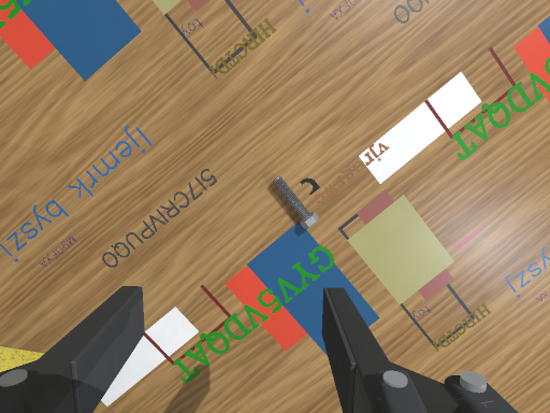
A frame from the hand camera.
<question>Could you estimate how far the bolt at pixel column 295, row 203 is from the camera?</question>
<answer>around 21.4 centimeters</answer>
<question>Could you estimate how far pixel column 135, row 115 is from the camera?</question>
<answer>around 20.8 centimeters</answer>
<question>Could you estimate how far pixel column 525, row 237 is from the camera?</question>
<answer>around 23.3 centimeters</answer>
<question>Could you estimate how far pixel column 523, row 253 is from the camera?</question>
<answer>around 23.5 centimeters</answer>
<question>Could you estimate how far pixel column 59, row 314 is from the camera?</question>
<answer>around 22.2 centimeters</answer>
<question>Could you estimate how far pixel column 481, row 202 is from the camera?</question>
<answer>around 22.8 centimeters</answer>
